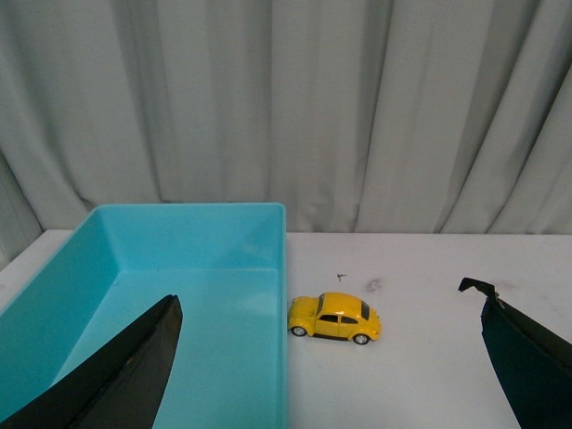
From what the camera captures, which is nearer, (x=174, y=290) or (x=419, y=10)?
(x=419, y=10)

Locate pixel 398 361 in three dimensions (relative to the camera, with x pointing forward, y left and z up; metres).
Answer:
(0.392, -0.121, -0.158)

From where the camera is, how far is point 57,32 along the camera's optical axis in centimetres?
43.4

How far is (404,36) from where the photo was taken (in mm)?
422

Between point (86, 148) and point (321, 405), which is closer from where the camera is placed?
point (321, 405)

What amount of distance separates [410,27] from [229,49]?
0.209 metres

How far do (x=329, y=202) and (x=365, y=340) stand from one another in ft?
0.736

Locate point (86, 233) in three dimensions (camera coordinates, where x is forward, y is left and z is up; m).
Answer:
(0.446, 0.240, -0.023)

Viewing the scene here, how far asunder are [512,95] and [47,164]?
62.6 centimetres

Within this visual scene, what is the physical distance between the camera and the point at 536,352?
78 millimetres

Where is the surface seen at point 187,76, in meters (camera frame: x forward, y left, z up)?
(0.453, 0.120, 0.168)

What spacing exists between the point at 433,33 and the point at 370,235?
12.08 inches

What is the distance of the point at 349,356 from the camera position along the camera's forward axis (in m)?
0.398

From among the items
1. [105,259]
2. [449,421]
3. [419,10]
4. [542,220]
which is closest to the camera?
[449,421]

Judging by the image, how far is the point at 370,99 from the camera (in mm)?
483

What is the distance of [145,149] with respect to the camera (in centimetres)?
50.9

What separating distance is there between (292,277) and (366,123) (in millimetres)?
232

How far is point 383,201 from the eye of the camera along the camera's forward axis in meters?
0.562

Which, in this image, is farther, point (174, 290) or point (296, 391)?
point (174, 290)

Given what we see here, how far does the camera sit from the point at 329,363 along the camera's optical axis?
0.389 metres

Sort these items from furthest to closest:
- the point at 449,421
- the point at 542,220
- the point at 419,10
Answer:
the point at 542,220
the point at 419,10
the point at 449,421

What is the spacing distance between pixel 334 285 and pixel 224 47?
0.329 m

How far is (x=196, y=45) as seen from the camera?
43.4 cm
